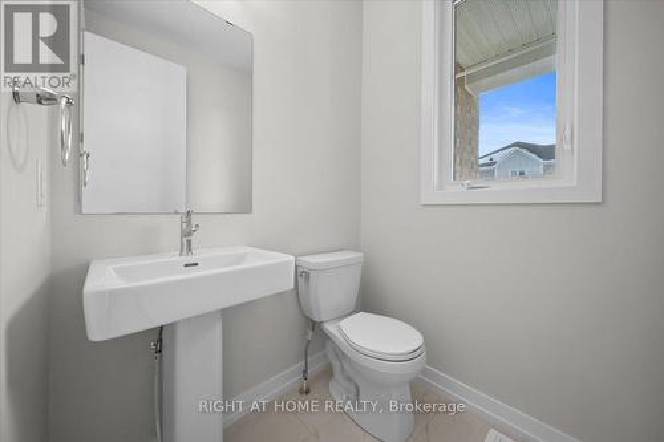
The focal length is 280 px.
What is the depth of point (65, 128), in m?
0.64
